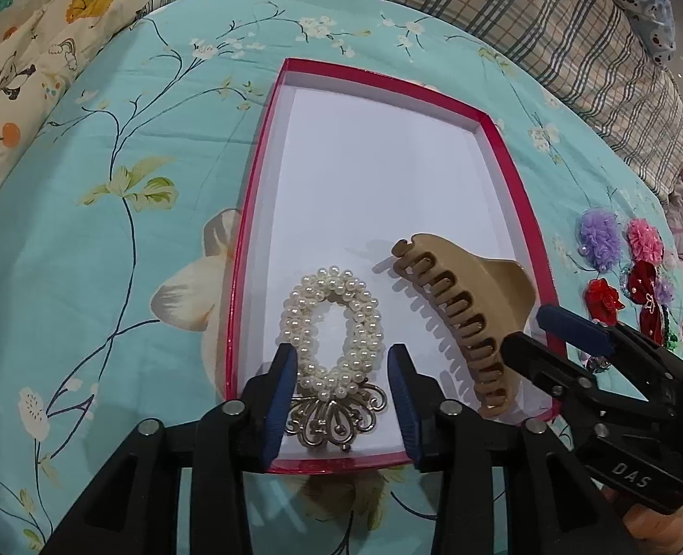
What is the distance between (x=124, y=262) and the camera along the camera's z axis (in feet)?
0.441

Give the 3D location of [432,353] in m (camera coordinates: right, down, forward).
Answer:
(0.053, 0.045, 0.163)

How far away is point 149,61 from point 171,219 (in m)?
0.205

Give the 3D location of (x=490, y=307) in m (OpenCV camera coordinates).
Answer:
(0.085, 0.017, 0.151)

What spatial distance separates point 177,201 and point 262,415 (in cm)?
14.1

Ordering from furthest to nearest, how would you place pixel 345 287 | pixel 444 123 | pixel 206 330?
pixel 444 123, pixel 345 287, pixel 206 330

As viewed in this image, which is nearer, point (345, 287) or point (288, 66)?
point (345, 287)

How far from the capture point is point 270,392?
3.44 inches

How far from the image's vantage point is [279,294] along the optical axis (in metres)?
0.152

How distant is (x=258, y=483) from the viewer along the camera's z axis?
0.109 m

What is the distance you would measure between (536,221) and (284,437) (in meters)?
0.234

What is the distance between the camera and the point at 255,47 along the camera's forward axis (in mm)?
218

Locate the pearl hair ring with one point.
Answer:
(332, 331)

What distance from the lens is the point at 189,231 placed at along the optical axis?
0.153 meters

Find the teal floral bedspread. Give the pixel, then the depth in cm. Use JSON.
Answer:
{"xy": [94, 231], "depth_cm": 13.3}

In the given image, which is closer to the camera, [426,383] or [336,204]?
[426,383]

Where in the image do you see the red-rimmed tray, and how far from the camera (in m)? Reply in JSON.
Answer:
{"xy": [513, 173], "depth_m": 0.219}

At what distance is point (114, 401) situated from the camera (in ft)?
0.347

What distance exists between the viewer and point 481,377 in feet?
0.486

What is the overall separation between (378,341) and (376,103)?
0.215 m
